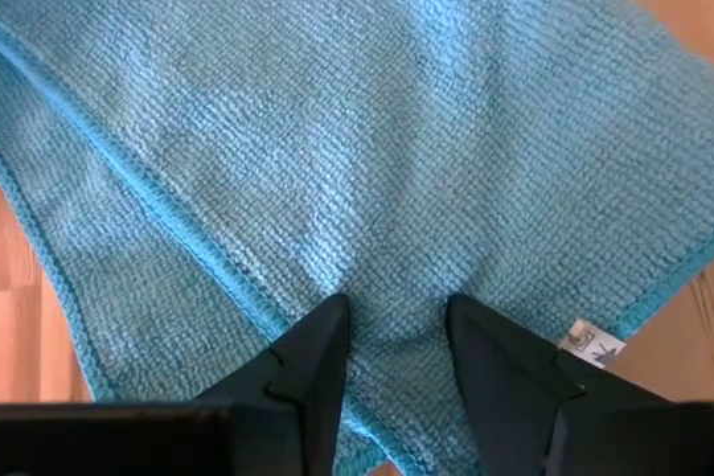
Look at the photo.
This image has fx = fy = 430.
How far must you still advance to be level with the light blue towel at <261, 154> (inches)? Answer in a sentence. The approach depth from the fingertips to the light blue towel at <261, 154> is about 0.7 inches.
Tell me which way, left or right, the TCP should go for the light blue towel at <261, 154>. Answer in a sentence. To center on the light blue towel at <261, 154>, the arm must translate left.
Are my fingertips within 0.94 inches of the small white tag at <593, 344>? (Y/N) N
